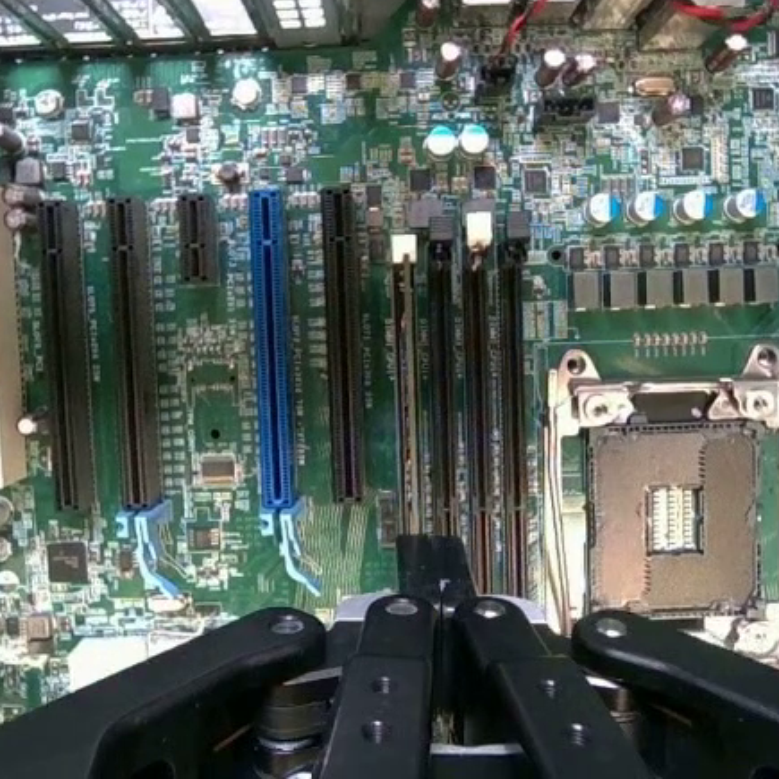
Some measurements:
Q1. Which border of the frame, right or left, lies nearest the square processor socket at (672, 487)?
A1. right

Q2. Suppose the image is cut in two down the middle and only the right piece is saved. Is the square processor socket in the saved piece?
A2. yes

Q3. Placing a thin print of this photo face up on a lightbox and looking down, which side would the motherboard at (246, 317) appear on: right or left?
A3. left

